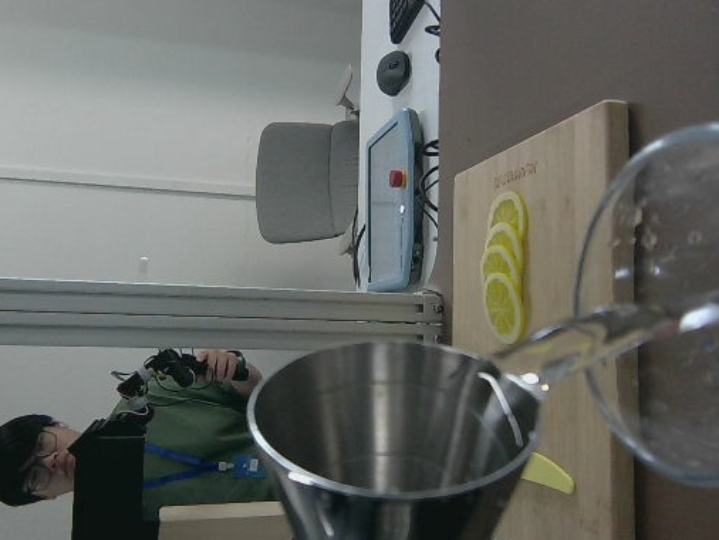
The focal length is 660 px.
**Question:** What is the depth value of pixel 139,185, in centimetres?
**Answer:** It's roughly 250 centimetres from the lens.

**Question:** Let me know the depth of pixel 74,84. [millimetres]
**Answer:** Estimated at 2490 millimetres.

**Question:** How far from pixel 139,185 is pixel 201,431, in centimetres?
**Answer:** Best guess: 122 centimetres.

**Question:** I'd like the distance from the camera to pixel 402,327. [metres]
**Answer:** It's about 0.68 metres away.

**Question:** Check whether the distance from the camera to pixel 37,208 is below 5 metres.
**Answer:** Yes

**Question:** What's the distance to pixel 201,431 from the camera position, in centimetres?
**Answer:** 163 centimetres, roughly.

